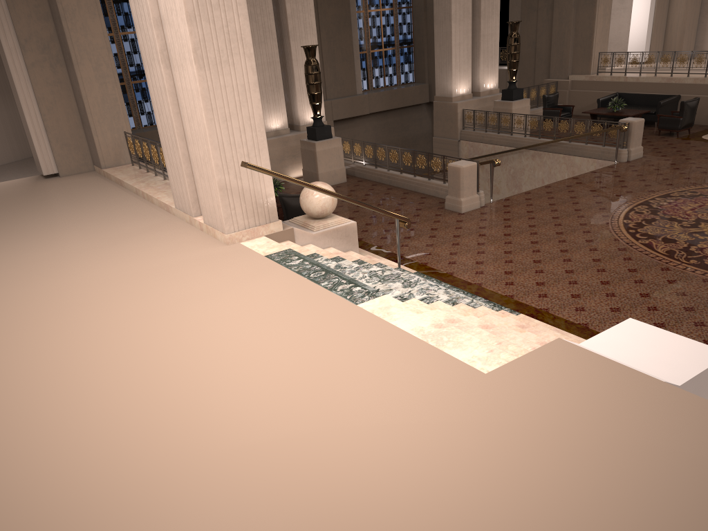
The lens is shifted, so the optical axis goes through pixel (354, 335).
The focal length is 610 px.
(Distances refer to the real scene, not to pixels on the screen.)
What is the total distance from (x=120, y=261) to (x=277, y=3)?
9073mm

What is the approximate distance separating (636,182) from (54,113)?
11.0 m

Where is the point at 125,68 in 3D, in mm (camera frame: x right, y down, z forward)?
(-6876, -8023, 18329)

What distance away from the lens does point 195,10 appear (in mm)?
6124

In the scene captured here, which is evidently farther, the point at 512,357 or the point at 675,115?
the point at 675,115

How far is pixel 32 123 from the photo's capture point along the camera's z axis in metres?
11.2

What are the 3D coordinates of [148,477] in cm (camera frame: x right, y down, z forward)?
(-118, 82, 352)

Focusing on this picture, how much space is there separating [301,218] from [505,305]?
2.96m

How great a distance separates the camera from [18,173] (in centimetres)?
1595

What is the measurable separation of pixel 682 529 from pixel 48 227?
336 inches

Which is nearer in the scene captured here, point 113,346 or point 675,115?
point 113,346

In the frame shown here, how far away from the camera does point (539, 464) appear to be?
10.9 feet

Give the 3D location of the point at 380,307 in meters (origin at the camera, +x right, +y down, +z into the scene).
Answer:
(0.23, -0.24, 5.30)

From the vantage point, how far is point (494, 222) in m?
10.1

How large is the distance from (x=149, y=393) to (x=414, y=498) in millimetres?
2171

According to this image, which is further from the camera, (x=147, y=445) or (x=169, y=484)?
(x=147, y=445)

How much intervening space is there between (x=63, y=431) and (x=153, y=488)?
1012 millimetres

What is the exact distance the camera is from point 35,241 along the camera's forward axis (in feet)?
26.2

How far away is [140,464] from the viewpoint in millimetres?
3634

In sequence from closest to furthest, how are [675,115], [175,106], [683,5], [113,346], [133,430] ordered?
1. [133,430]
2. [113,346]
3. [175,106]
4. [675,115]
5. [683,5]

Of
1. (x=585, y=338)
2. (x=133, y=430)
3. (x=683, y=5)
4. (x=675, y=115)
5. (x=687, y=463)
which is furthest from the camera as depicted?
(x=683, y=5)

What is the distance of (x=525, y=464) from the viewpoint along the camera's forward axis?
11.0ft

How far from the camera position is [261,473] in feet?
11.4
